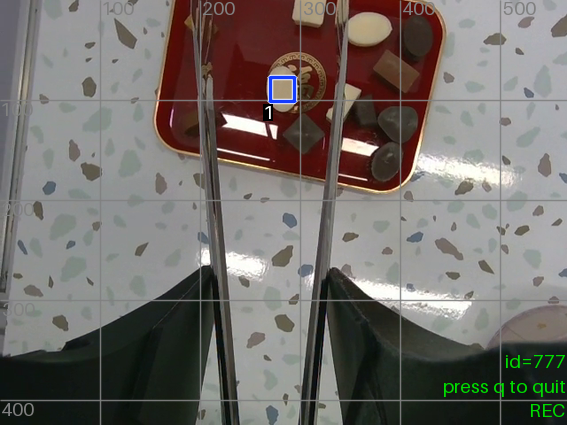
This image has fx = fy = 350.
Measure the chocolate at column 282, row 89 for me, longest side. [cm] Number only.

4.0

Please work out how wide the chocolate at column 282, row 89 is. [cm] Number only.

2.6

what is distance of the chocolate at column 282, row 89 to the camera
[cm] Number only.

30.2

